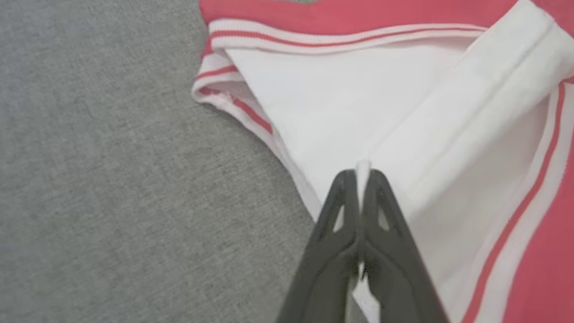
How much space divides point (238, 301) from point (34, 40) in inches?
5.30

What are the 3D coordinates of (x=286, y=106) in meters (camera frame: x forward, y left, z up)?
(0.144, 0.000, 0.021)

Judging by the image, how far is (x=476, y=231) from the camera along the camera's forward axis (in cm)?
13.5

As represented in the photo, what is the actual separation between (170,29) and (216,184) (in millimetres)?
77

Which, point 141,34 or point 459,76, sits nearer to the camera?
point 459,76

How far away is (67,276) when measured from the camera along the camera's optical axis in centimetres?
13.3

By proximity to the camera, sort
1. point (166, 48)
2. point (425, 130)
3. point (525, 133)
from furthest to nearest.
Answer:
point (166, 48) → point (525, 133) → point (425, 130)

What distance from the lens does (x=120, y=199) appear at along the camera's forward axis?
143mm

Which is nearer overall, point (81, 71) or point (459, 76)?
point (459, 76)

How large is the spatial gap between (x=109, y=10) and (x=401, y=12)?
13.0cm

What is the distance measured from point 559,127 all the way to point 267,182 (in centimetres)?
12.7

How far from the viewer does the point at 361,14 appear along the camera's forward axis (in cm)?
16.9

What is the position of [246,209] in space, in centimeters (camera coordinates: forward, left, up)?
(14.3, 1.4, -1.7)

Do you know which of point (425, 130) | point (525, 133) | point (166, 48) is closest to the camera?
point (425, 130)

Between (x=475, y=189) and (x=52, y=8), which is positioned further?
(x=52, y=8)

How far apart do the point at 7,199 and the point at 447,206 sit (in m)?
0.151

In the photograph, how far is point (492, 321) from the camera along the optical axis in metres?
0.122

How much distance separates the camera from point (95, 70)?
6.48 inches

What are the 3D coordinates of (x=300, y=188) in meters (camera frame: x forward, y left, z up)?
(0.142, -0.005, -0.010)

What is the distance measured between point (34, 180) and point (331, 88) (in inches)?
4.25

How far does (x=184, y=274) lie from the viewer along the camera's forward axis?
0.439 feet

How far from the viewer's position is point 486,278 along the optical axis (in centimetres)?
12.8

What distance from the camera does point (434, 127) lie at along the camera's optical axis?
0.404 ft
